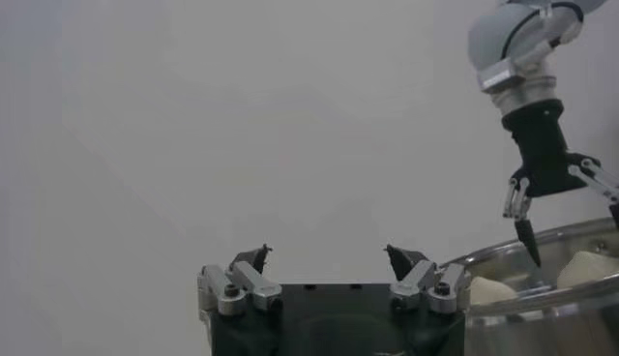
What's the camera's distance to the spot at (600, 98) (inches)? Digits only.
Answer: 36.3
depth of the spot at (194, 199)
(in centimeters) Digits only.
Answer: 59.5
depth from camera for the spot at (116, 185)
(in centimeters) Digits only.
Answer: 57.3
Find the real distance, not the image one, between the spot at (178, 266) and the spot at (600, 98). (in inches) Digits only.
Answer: 47.4
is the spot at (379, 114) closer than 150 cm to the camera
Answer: yes
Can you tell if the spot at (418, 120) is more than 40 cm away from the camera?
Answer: yes
